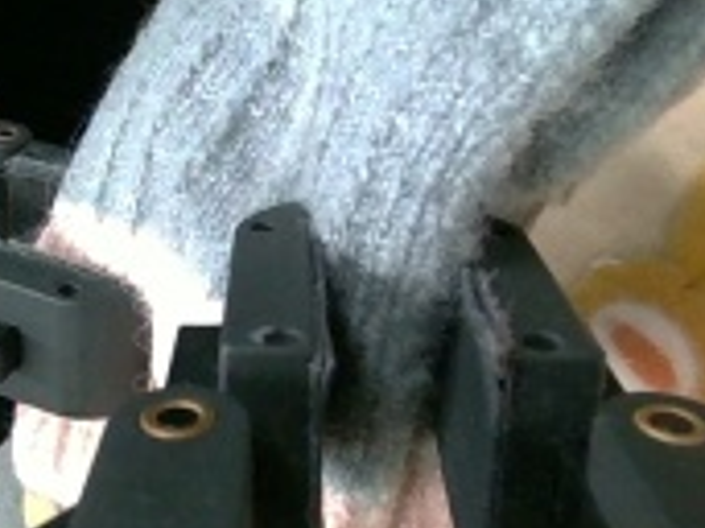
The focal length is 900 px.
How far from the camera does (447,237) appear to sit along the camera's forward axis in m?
0.092

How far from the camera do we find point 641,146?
0.727ft

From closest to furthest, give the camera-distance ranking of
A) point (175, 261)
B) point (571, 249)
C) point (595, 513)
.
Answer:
point (595, 513) < point (175, 261) < point (571, 249)

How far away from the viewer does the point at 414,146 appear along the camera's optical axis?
95 mm

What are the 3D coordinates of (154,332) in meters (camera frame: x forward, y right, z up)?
(0.134, -0.030, -0.010)

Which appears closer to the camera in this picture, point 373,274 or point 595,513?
point 595,513

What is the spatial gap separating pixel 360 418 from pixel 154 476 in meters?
0.038

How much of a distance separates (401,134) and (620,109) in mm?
23

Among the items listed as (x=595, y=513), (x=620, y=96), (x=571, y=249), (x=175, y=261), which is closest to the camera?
(x=595, y=513)

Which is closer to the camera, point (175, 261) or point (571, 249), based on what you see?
point (175, 261)

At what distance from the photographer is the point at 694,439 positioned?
69 mm

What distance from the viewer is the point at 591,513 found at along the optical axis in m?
0.075

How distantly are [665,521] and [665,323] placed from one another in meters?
0.136

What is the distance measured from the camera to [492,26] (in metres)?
0.092

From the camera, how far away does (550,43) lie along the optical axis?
0.089 m

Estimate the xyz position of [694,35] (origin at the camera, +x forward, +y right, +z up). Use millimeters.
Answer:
(91, 34, 23)

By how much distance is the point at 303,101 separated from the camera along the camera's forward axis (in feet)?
0.368

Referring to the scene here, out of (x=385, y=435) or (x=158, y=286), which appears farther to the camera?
(x=158, y=286)

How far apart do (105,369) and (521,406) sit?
8.2cm

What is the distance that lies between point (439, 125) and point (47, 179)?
10.2cm

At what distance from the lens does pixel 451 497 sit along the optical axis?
90mm

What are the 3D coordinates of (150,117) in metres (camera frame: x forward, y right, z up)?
(0.130, -0.030, 0.022)
